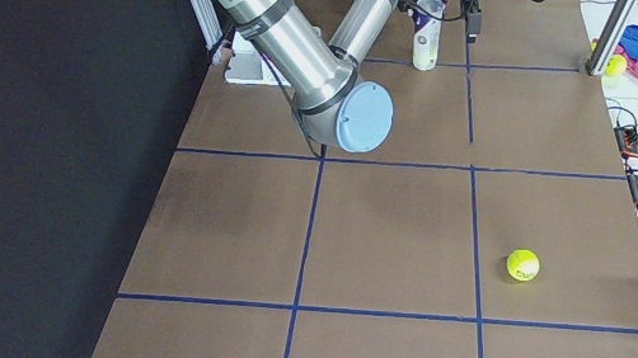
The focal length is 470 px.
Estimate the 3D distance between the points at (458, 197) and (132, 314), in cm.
78.7
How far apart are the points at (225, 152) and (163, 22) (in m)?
0.420
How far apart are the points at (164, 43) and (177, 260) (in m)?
0.639
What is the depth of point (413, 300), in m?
1.030
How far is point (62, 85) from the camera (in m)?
0.920
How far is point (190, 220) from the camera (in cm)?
114.7
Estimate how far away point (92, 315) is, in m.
1.110
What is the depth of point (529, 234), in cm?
112.5
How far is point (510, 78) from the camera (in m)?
1.437
